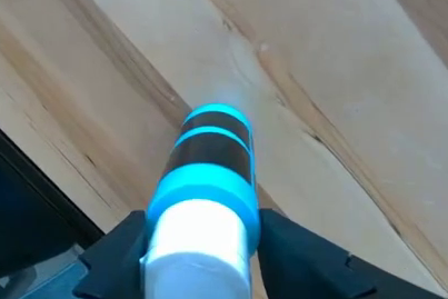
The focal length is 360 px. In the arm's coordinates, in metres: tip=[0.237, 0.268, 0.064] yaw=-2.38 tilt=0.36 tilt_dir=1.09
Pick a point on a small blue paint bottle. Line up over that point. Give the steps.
Small blue paint bottle: pixel (201, 222)
Going straight down, the gripper lands at: (207, 222)
Error right in the image ≈ 0.003 m
Error up in the image ≈ 0.013 m
Image right, in the arm's axes = (cos(yaw), sin(yaw)) = (cos(-2.38), sin(-2.38)) = (-0.724, -0.690)
Image up, in the arm's axes = (-sin(yaw), cos(yaw)) = (0.690, -0.724)
Move = error right × image right + error up × image up = 0.003 × (-0.724, -0.690) + 0.013 × (0.690, -0.724) = (0.007, -0.011) m
New position = tip + move = (0.237, 0.268) + (0.007, -0.011) = (0.244, 0.257) m
Distance to move = √(0.007² + (-0.011)²) = 0.013 m
Lined up already (within 0.02 m)? 0.013 < 0.02, so yes
